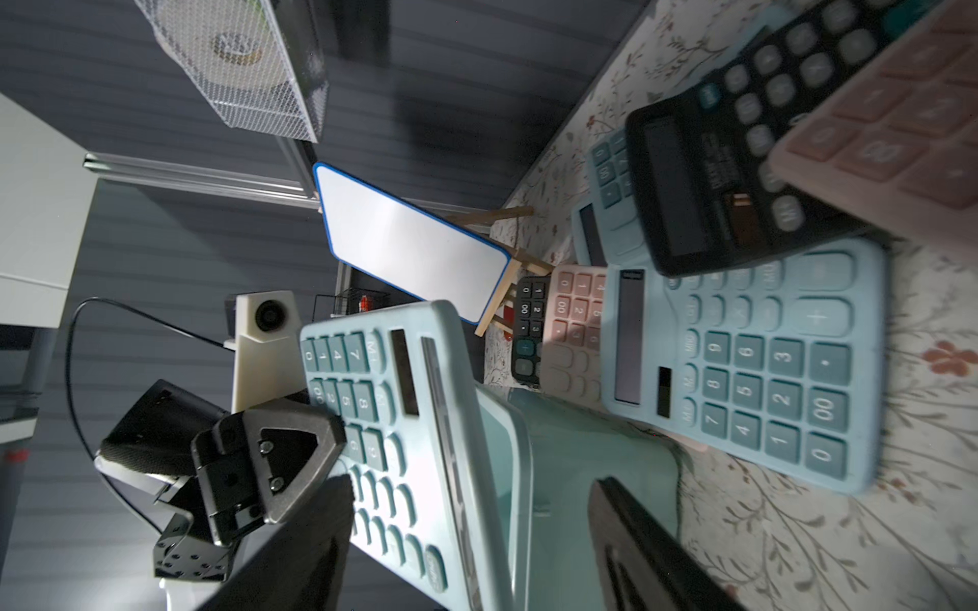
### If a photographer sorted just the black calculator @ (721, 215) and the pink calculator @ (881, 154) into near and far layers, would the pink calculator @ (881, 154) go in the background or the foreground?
The foreground.

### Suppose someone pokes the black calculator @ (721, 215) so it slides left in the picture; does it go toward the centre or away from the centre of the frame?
Toward the centre.

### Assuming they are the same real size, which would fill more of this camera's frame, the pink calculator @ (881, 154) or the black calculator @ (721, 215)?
The pink calculator.

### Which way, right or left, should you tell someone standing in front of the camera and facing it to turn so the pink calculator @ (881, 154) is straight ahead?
Left.

